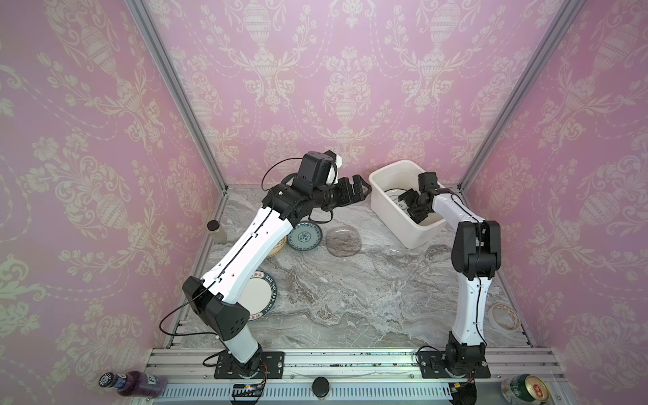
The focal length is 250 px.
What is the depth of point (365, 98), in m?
0.928
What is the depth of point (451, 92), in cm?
91.1
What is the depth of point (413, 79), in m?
0.877
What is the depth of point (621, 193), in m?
0.601
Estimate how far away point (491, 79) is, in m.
0.876
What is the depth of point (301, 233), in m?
1.065
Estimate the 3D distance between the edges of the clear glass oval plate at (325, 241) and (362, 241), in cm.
15.3
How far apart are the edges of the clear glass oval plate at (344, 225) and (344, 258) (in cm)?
14.9
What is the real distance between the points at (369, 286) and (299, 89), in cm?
75.9
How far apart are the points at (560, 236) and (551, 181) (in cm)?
17.2
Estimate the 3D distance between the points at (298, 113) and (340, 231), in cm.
50.5
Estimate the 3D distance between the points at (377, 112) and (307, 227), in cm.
54.7
